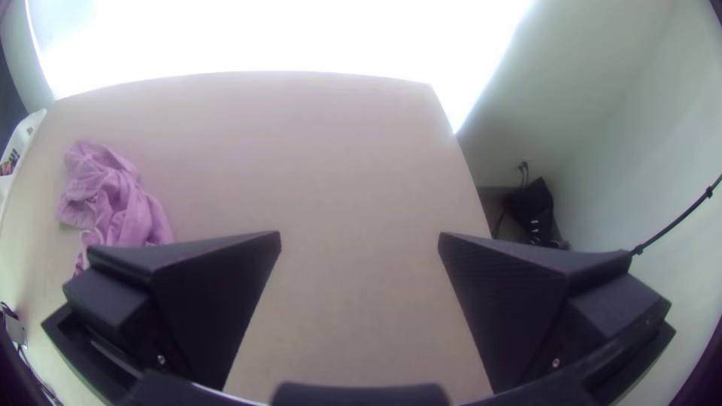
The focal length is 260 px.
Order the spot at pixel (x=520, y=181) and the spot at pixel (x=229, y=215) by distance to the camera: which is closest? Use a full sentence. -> Between the spot at pixel (x=520, y=181) and the spot at pixel (x=229, y=215), the one closer to the camera is the spot at pixel (x=229, y=215).
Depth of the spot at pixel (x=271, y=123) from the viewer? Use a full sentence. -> Seen from the camera, the spot at pixel (x=271, y=123) lies at a depth of 0.410 m.
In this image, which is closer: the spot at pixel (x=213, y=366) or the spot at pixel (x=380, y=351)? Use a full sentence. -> From the camera's viewpoint, the closer of the spot at pixel (x=213, y=366) and the spot at pixel (x=380, y=351) is the spot at pixel (x=213, y=366).
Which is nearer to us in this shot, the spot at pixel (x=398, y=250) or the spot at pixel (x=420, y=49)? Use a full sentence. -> Of the spot at pixel (x=398, y=250) and the spot at pixel (x=420, y=49), the one in front from the camera's view is the spot at pixel (x=398, y=250).
